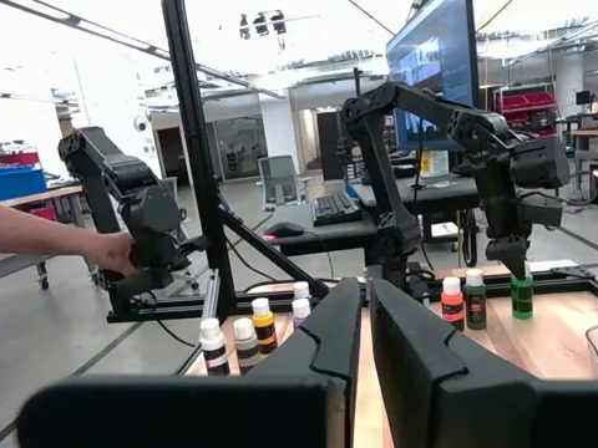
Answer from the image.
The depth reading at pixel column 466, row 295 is 0.7 metres.
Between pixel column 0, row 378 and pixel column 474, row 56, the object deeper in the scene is pixel column 0, row 378.
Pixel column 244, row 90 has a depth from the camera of 5.4 metres.
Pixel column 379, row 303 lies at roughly 0.1 metres from the camera.
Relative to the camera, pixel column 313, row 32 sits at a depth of 5.1 metres.
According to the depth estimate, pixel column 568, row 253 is 3.2 metres from the camera.
